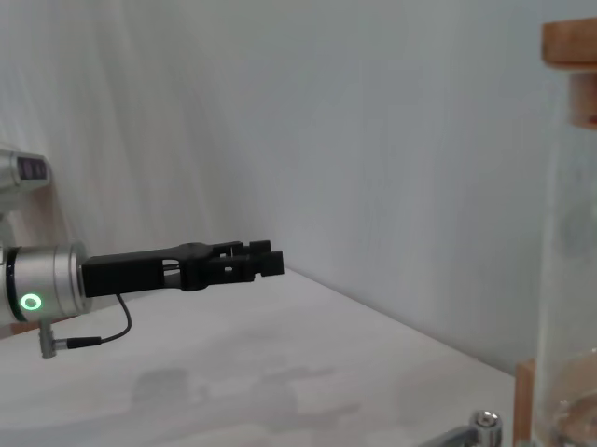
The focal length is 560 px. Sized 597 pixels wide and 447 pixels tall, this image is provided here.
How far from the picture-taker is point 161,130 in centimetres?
113.1

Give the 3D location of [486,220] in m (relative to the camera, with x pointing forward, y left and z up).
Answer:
(0.560, -0.179, 0.005)

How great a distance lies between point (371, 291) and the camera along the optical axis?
73.6 centimetres

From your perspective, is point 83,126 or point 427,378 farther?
point 83,126

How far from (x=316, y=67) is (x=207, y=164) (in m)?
0.367

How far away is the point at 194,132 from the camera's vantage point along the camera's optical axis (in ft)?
3.362

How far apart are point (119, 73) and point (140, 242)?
0.398 metres

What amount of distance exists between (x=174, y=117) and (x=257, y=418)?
0.680 meters

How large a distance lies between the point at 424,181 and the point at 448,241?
7.0 cm

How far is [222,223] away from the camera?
3.361 feet

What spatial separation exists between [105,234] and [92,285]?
1.162 meters

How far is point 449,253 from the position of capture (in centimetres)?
61.2

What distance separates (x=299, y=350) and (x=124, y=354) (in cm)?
22.0

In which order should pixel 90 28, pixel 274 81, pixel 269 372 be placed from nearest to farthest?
pixel 269 372
pixel 274 81
pixel 90 28

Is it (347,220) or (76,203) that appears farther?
(76,203)

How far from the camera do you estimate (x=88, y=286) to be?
1.373 ft

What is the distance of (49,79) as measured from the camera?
1362mm

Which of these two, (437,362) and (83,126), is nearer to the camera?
(437,362)

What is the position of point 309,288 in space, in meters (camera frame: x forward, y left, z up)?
(0.843, -0.007, -0.095)

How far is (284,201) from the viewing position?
2.777ft

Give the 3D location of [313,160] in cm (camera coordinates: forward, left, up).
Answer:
(76.4, -1.2, 8.7)

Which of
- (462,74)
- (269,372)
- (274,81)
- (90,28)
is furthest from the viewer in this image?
(90,28)

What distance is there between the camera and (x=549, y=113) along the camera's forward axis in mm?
480
